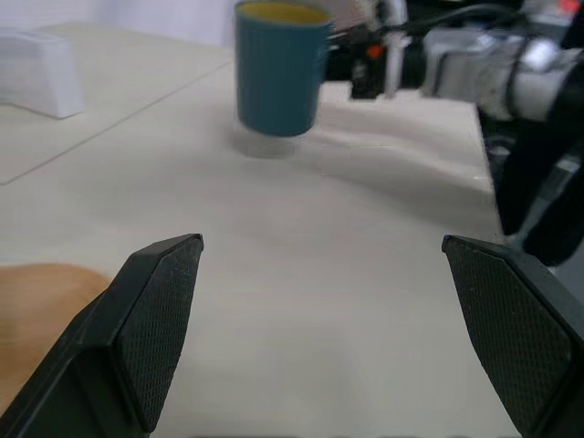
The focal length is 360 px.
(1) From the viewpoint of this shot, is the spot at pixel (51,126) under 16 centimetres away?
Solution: no
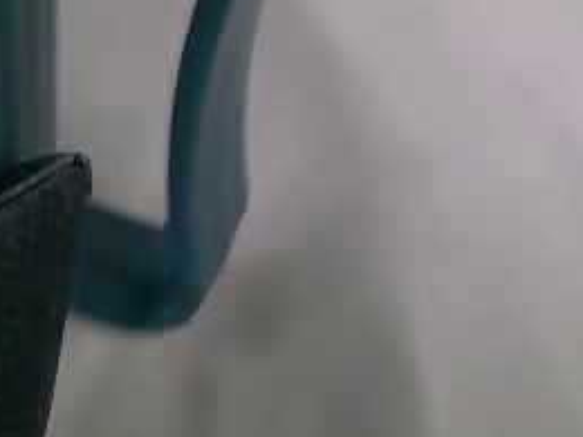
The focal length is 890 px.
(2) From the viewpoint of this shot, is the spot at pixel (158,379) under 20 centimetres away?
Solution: yes
